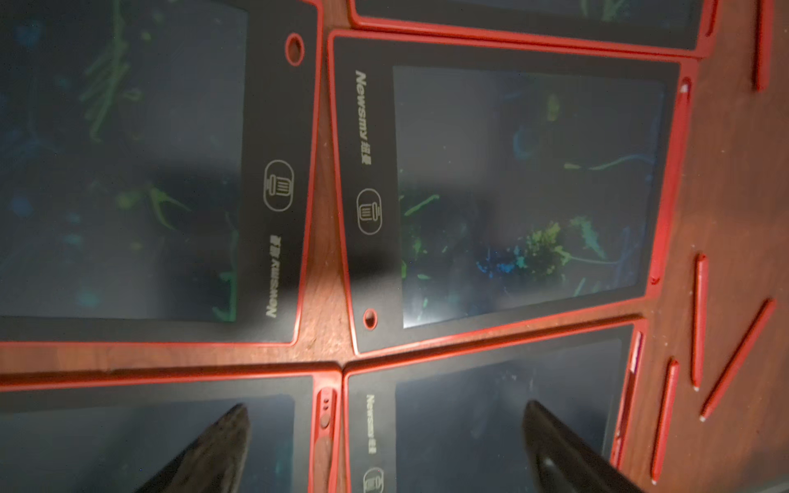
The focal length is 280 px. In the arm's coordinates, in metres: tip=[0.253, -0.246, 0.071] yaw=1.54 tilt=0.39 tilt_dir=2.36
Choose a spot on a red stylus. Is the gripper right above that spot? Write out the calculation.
Red stylus: at (700, 312)
Going straight down, the gripper lands at: (362, 336)
Gap right in the image ≈ 0.261 m
Gap up in the image ≈ -0.015 m (measured parallel to the ground, though from here the point appears above the landing spot)
Image right, in the arm's axes = (cos(yaw), sin(yaw)) = (cos(1.54), sin(1.54)) = (0.031, 1.000)
Image up, in the arm's axes = (-sin(yaw), cos(yaw)) = (-1.000, 0.031)
Move = gap right · image right + gap up · image up = 0.261 · (0.031, 1.000) + (-0.015) · (-1.000, 0.031) = (0.023, 0.261) m
New position = tip + move = (0.253, -0.246) + (0.023, 0.261) = (0.276, 0.015) m
Length of the move = √(0.023² + 0.261²) = 0.262 m
Lined up (within 0.02 m)? 0.262 ≥ 0.02, so no
